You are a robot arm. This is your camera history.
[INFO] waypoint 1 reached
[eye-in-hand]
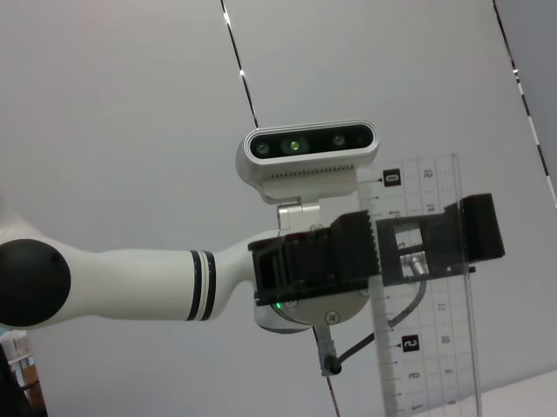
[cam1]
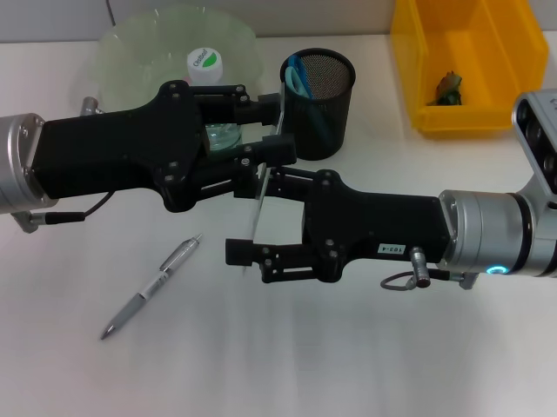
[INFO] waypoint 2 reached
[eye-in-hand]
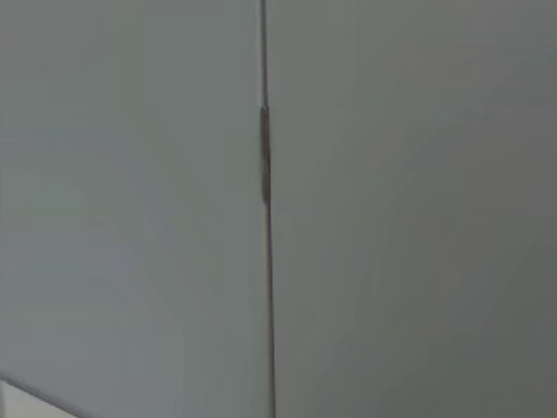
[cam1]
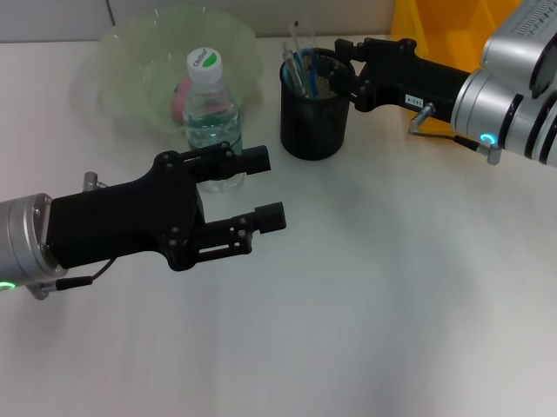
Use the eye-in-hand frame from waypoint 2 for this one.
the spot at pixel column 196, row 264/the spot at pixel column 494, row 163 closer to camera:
spot at pixel column 494, row 163
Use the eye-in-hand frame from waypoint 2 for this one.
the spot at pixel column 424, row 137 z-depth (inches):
16.9
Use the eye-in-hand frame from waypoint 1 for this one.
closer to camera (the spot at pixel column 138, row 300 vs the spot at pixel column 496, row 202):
spot at pixel column 138, row 300
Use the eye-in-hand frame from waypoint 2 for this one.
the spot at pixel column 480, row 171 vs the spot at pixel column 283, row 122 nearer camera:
spot at pixel column 480, row 171
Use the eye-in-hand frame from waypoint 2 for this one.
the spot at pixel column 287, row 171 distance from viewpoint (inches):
19.3
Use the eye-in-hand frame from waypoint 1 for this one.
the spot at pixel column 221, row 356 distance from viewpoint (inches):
28.7
